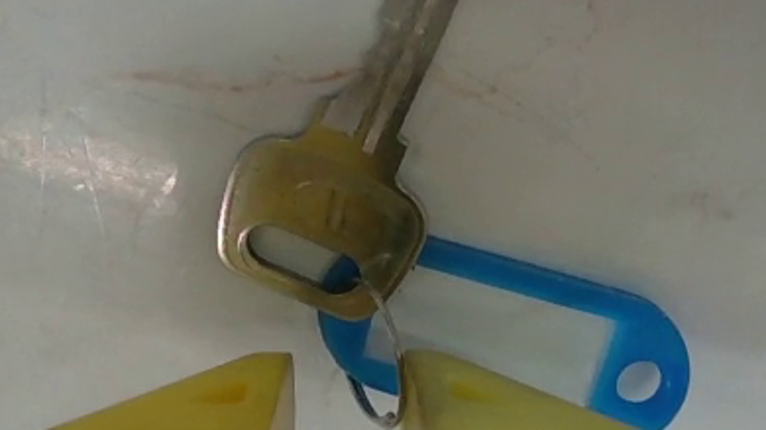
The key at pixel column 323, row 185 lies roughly 2.5 cm from the fingertips.
